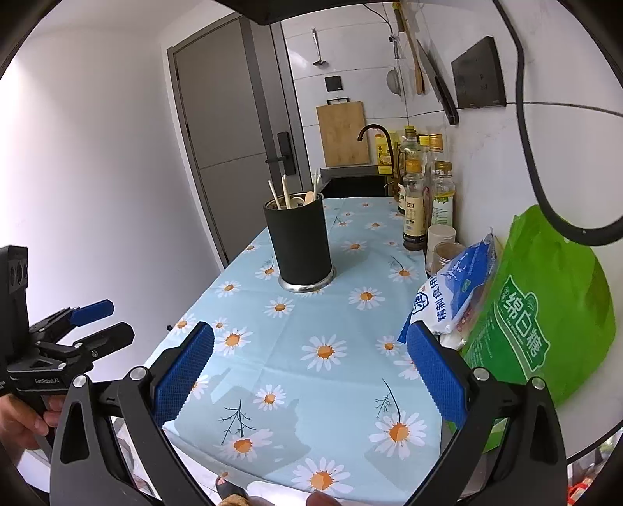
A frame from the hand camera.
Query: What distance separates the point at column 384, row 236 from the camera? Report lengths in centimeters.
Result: 58.8 centimeters
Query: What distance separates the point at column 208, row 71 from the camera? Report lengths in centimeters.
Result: 114.7 centimeters
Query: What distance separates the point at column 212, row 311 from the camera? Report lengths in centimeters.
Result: 44.1 centimeters
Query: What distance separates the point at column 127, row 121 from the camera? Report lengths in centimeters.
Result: 101.5 centimeters
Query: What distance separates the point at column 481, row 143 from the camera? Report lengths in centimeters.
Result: 24.7 centimeters
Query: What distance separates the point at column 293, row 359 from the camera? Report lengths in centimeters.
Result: 31.8 centimeters
